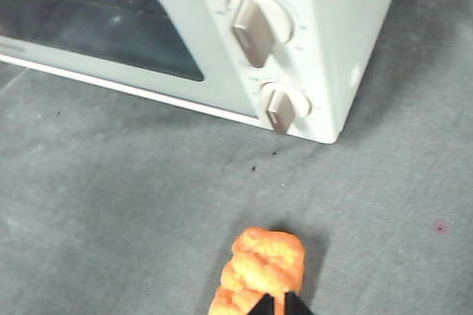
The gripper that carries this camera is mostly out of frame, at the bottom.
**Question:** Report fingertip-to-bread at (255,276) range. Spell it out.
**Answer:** Eighteen centimetres.

